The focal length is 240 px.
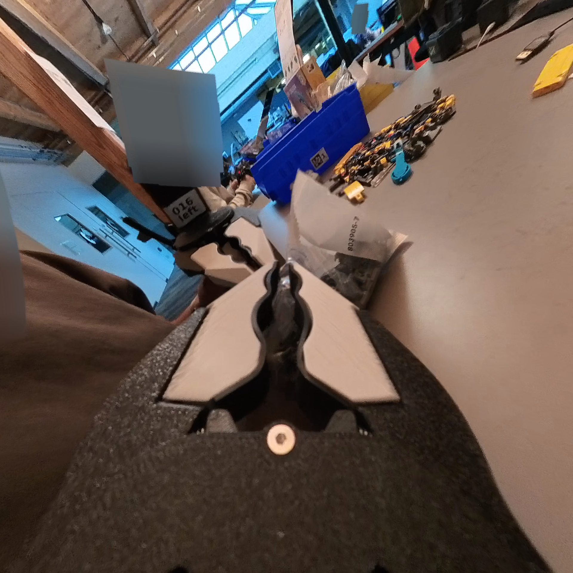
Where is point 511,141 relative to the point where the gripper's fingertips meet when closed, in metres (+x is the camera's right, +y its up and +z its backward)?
(0.227, 0.132, -0.090)

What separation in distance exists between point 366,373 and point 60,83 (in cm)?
221.6

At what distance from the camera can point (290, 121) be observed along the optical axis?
1.57 meters

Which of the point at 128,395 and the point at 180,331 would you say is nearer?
the point at 128,395

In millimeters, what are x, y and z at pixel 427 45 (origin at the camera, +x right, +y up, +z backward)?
(354, 603, -602)

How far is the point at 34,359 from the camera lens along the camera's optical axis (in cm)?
16.7

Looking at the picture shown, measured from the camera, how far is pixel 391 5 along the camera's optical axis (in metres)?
3.55

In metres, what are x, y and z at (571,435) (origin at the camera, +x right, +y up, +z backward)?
(0.118, -0.062, -0.100)

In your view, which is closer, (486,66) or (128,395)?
(128,395)

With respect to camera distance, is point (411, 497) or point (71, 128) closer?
point (411, 497)

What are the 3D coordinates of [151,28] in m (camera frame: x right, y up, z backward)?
(-2.302, 4.409, -4.108)

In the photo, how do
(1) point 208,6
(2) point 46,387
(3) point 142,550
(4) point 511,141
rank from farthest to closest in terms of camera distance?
(1) point 208,6 > (4) point 511,141 > (2) point 46,387 > (3) point 142,550

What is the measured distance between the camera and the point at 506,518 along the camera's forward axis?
0.147ft

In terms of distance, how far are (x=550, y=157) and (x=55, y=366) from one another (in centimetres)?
42.0

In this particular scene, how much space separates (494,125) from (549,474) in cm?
34.7

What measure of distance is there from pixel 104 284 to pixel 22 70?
1.91 metres

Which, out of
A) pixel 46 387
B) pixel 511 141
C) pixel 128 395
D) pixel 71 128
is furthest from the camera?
pixel 71 128

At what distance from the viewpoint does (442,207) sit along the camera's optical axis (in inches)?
9.51

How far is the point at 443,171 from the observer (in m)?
0.28

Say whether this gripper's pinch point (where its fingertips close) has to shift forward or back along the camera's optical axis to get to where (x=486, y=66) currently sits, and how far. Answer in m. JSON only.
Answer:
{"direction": "forward", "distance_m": 0.253}

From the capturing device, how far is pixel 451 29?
546 millimetres

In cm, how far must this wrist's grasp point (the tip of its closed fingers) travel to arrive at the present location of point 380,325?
7.9

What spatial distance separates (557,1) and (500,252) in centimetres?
52.1

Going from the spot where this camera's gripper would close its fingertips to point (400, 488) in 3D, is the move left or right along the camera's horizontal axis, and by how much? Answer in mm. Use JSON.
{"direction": "right", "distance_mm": 21}

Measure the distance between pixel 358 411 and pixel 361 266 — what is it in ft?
0.47

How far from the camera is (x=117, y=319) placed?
9.59 inches

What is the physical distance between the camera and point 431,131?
35.9 cm
